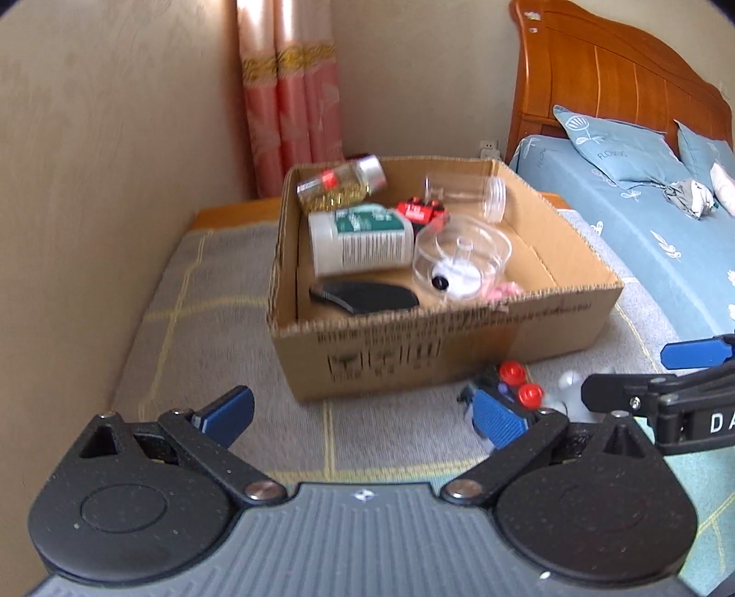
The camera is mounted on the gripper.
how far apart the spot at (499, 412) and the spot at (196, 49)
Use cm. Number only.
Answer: 59.3
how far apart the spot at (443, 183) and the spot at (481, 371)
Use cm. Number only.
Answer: 21.5
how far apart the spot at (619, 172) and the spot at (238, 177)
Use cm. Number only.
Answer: 112.3
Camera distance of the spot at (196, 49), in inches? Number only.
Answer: 14.5
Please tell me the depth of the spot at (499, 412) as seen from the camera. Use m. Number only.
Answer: 0.114
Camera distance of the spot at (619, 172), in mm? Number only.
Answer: 822
